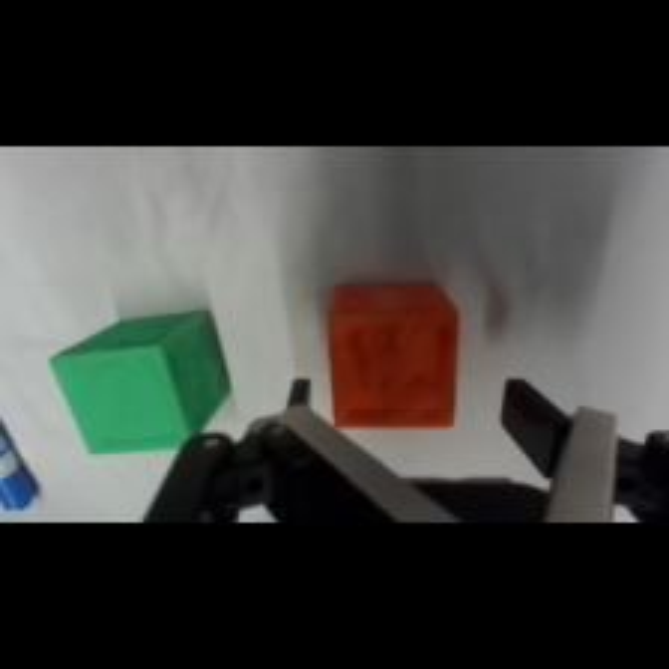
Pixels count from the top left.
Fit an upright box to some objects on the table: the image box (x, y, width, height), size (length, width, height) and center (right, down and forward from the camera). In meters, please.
1. red cube: [329, 284, 131, 143]; [0.052, 0.049, 0.055]; [0.026, 0.006, 0.170] m
2. green cube: [51, 314, 179, 140]; [0.057, 0.055, 0.050]; [-0.093, 0.022, 0.188] m

